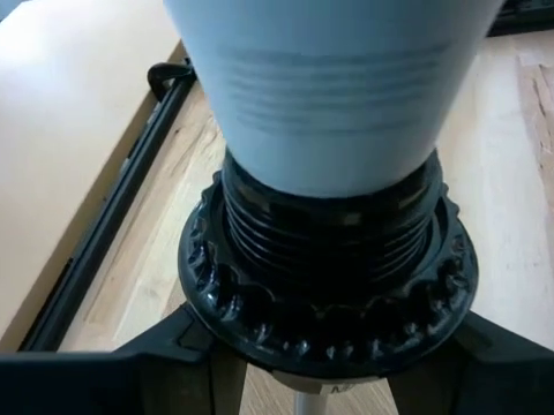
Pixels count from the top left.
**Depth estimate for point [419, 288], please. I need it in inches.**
Relative to the camera, point [419, 288] sits at a depth of 2.6 inches.

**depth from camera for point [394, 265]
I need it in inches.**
The photo places point [394, 265] at a depth of 2.5 inches.

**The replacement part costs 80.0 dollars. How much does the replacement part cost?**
The replacement part costs 80.0 dollars.

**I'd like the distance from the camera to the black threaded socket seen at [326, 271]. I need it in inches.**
The z-distance from the camera to the black threaded socket seen at [326, 271] is 2.5 inches.

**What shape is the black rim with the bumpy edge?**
It is round, like a ring.

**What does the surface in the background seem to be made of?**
It seems to be made of light-colored wood.

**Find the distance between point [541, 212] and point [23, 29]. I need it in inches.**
A string stretched from point [541, 212] to point [23, 29] would measure 48.4 inches.

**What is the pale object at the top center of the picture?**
It is a smooth, pale piece that looks like a cup or a lamp bulb and narrows toward the bottom.

